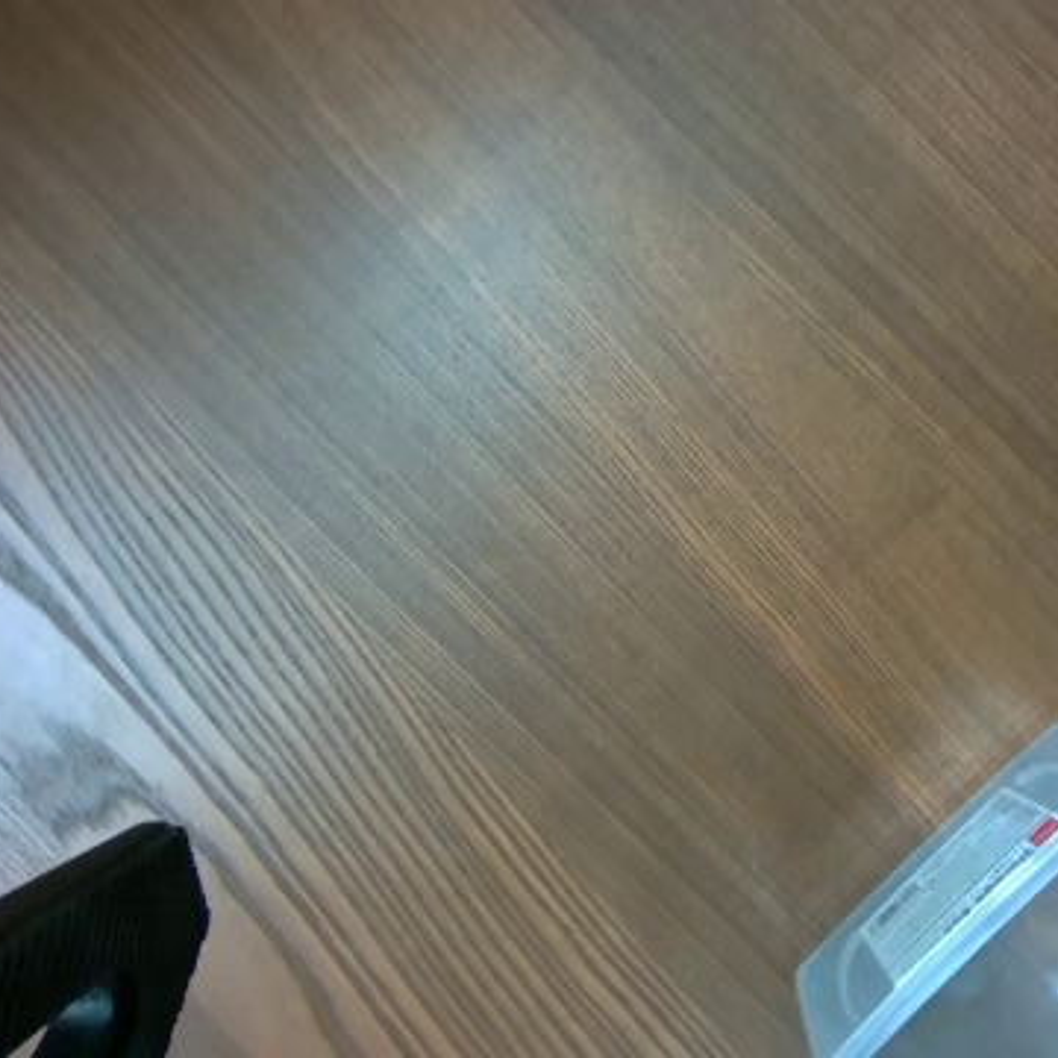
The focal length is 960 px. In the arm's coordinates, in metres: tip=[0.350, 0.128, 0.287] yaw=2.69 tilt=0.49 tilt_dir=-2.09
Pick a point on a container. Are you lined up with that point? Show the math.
Container: pixel (947, 965)
Where the gripper would land: (634, 634)
Offset right in the image ≈ 0.098 m
Offset up in the image ≈ -0.096 m
Image right, in the arm's axes = (cos(yaw), sin(yaw)) = (cos(2.69), sin(2.69)) = (-0.900, 0.436)
Image up, in the arm's axes = (-sin(yaw), cos(yaw)) = (-0.436, -0.900)
Move = offset right × image right + offset up × image up = 0.098 × (-0.900, 0.436) + (-0.096) × (-0.436, -0.900) = (-0.046, 0.129) m
New position = tip + move = (0.350, 0.128) + (-0.046, 0.129) = (0.304, 0.257) m
Length of the move = √((-0.046)² + 0.129²) = 0.137 m
Lined up (within 0.02 m)? 0.137 ≥ 0.02, so no
